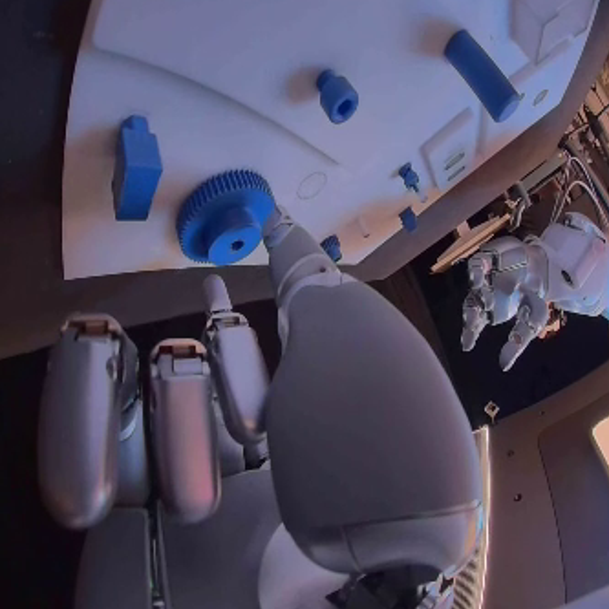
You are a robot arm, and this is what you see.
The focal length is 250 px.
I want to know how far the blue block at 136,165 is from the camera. 60mm.
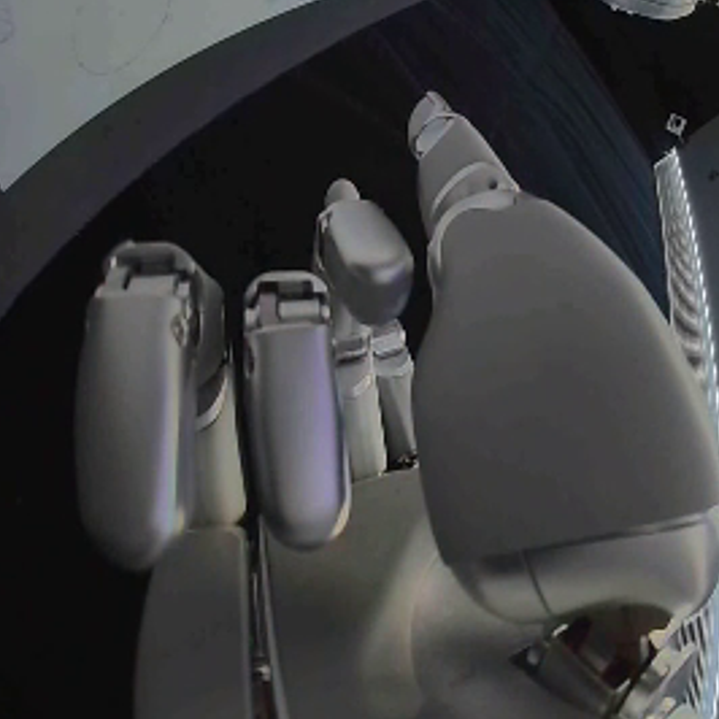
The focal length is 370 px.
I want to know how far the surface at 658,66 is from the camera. 1457mm.
